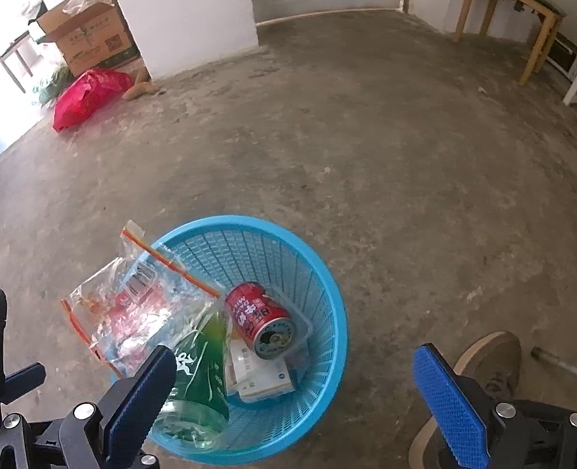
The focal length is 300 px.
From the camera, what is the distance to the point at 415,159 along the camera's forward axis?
1.906 feet

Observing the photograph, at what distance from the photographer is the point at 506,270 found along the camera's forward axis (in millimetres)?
453

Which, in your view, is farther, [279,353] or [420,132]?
[420,132]

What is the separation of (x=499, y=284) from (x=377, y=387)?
0.30 m

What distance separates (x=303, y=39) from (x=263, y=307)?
0.98 metres

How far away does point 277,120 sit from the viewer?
2.316 feet

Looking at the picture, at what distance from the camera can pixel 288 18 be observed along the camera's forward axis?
0.99 meters

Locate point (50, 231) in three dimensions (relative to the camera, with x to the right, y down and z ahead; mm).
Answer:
(-520, -25, 495)

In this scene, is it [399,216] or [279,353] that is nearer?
[279,353]

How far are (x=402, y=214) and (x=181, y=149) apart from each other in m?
0.50

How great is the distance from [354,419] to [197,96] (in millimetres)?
860

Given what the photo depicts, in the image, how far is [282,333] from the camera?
282 millimetres

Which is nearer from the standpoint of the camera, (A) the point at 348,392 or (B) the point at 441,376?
(B) the point at 441,376

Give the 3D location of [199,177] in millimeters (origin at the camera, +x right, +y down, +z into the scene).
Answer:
(-184, -122, 590)

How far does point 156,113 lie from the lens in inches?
28.16

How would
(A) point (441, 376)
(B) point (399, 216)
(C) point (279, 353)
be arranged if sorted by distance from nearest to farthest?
(A) point (441, 376) → (C) point (279, 353) → (B) point (399, 216)

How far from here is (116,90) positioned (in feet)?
2.52

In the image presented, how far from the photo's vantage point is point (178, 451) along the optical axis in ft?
0.54

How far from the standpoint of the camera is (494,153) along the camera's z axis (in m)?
0.56

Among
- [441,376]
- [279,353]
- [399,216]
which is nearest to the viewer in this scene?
[441,376]

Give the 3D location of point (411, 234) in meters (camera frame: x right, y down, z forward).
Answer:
(0.223, -0.003, 0.507)

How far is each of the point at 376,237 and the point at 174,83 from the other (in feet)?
2.55

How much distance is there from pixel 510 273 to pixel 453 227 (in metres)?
0.15
